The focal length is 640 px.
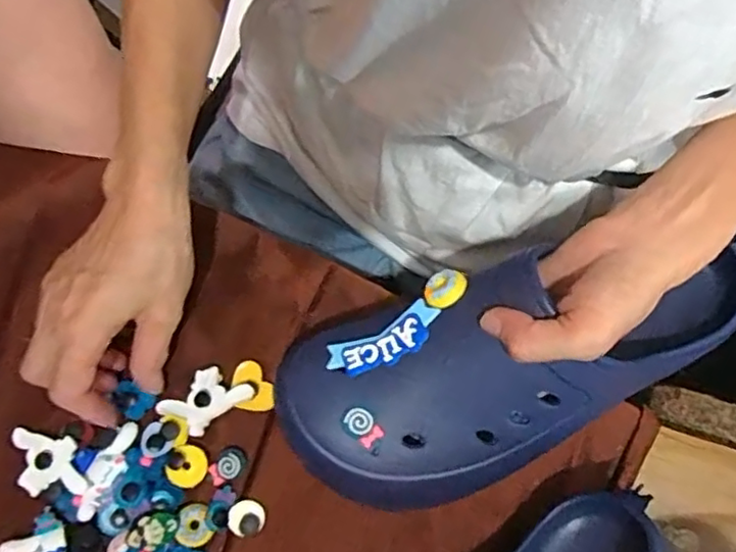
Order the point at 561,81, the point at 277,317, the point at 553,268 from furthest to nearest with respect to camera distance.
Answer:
the point at 277,317 > the point at 553,268 > the point at 561,81

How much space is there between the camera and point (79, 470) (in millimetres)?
396

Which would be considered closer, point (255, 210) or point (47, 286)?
point (47, 286)

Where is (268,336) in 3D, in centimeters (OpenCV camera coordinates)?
(-6.3, 3.9, 42.0)

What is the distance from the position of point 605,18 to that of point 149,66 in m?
0.25

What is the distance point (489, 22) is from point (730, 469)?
0.31m

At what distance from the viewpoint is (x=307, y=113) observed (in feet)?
1.59

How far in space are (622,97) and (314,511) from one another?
28.9 centimetres

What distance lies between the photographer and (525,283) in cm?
31.8

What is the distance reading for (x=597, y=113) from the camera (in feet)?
0.87

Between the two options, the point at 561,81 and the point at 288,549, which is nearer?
the point at 561,81

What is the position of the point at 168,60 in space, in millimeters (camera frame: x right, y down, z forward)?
(-110, -120, 371)

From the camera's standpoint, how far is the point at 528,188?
422 mm

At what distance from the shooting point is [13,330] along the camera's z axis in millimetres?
434

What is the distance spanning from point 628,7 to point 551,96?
52 millimetres

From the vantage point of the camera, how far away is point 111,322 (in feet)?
1.18

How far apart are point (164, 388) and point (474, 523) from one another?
21.1 centimetres

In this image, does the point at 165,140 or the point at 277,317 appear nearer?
the point at 165,140

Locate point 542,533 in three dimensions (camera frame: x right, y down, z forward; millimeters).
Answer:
(99, 145, 349)

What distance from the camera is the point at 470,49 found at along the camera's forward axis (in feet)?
0.90

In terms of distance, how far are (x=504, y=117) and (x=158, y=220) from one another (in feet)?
0.63

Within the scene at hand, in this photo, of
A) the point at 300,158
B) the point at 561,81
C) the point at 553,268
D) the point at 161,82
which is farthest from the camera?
the point at 300,158

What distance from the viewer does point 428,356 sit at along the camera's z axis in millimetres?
332
